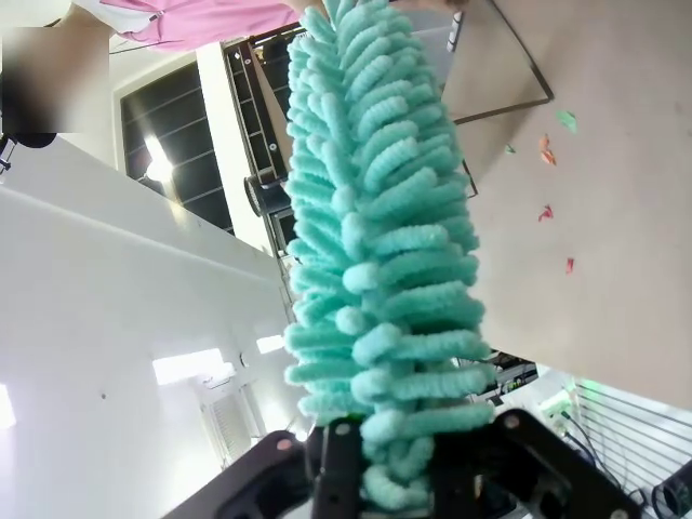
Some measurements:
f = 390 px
Find the distance between the duster @ <378, 248> and point <237, 279>. I need it in centimeters. -> Approx. 470.0 cm.
Camera distance of point <616, 304>, in centimeters? -> Approx. 39.2 cm.
Find the distance between point <82, 390> and point <616, 304>. I need it in centimeters. -> Approx. 223.6 cm.
Compare the depth of point <237, 279> and the duster @ <378, 248>; which is closer to the camera? -> The duster @ <378, 248>.
Point <486, 40> closer than point <82, 390>? Return a boolean. -> True
What's the range from the camera to point <187, 256>, in centimeters? -> Approx. 349.4 cm.
Calculate the distance from point <187, 256> to point <486, 40>. I need it in centimeters. -> Approx. 348.5 cm.
Between point <458, 67> and point <591, 245>, which is further from where the shot was taken? -> Point <458, 67>.
